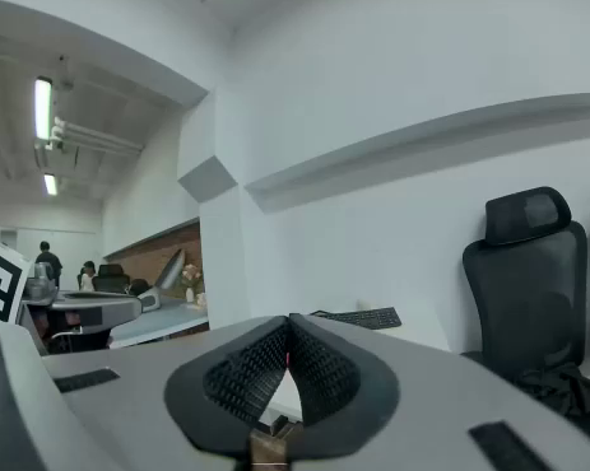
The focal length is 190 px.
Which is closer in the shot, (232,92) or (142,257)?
(232,92)

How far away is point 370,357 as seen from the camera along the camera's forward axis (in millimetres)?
68

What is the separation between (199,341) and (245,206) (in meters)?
1.046

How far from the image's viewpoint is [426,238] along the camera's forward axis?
75.1 cm

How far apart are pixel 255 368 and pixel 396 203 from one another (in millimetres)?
901

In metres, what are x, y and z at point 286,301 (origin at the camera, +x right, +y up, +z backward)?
(-0.050, -0.382, -1.099)

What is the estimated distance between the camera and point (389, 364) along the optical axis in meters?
0.061

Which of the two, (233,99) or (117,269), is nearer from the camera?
(233,99)

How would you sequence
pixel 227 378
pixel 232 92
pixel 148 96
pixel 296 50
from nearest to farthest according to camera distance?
pixel 227 378
pixel 296 50
pixel 232 92
pixel 148 96

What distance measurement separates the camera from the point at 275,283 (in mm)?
1135

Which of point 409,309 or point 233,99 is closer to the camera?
point 409,309

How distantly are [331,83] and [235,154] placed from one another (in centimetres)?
66.7

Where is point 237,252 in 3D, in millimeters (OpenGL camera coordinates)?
(-317, -98, -1043)

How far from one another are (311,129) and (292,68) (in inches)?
19.35

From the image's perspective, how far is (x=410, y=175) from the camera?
30.67 inches

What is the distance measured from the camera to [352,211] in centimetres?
92.0

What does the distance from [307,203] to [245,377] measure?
0.999 m

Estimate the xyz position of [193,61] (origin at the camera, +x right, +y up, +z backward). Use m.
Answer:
(-0.706, 1.200, -0.936)

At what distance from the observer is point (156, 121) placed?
7.336 ft

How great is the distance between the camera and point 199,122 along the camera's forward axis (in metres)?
1.056

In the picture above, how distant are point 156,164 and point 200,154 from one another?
1588mm

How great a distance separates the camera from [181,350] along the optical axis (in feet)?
0.220

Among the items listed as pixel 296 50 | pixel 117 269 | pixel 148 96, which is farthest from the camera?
pixel 117 269
